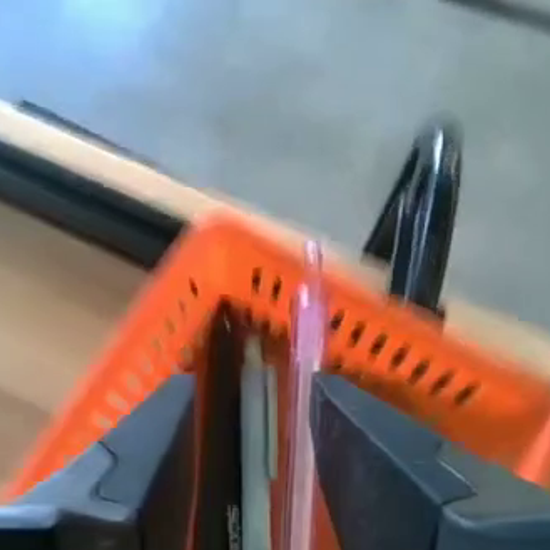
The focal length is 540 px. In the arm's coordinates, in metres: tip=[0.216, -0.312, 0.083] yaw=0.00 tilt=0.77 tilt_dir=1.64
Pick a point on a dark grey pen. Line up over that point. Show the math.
Dark grey pen: at (249, 437)
Going straight down, the gripper lands at: (254, 450)
Gap right in the picture ≈ -0.001 m
Gap up in the picture ≈ 0.005 m
Picture right, in the arm's axes = (cos(yaw), sin(yaw)) = (cos(0.00), sin(0.00)) = (1.000, 0.000)
Picture up, in the arm's axes = (-sin(yaw), cos(yaw)) = (0.000, 1.000)
Move = gap right × picture right + gap up × picture up = -0.001 × (1.000, 0.000) + 0.005 × (0.000, 1.000) = (-0.001, 0.005) m
Goal = tip + move = (0.216, -0.312) + (-0.001, 0.005) = (0.215, -0.307) m
Distance to move = √((-0.001)² + 0.005²) = 0.005 m
Lined up before moving (within 0.02 m)? 0.005 < 0.02, so yes
